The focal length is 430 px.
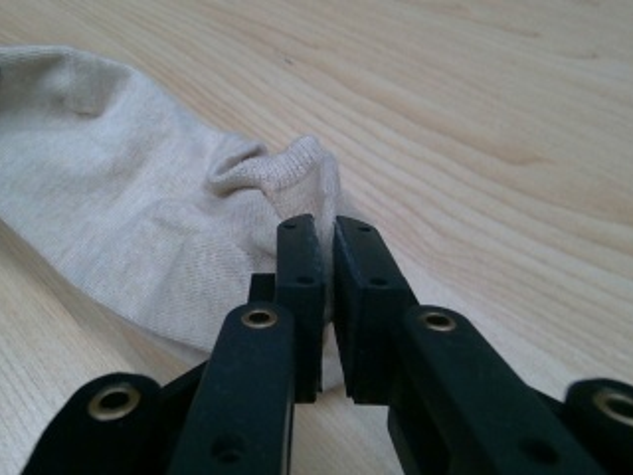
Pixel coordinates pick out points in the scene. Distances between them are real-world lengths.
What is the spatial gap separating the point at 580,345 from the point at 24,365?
0.591 feet

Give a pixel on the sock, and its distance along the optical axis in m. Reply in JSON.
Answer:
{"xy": [86, 216], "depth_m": 0.144}

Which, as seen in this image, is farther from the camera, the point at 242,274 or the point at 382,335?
the point at 242,274

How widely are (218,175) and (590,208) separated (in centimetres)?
14.7

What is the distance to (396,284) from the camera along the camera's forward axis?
76mm

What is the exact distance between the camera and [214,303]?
0.10m

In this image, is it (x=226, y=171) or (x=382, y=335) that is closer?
(x=382, y=335)

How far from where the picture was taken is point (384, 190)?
18.1cm

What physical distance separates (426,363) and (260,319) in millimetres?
26

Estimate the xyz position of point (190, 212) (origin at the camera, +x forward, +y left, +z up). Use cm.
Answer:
(13.0, 3.9, 0.8)

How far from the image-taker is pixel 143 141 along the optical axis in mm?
160

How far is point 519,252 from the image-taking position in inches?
6.48

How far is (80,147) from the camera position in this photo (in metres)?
0.16

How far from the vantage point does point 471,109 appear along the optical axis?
214 mm

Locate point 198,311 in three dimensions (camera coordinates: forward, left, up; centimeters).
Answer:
(9.9, 2.8, -1.7)

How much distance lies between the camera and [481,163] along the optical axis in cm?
19.3

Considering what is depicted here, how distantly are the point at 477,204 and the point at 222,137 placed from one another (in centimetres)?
10.6
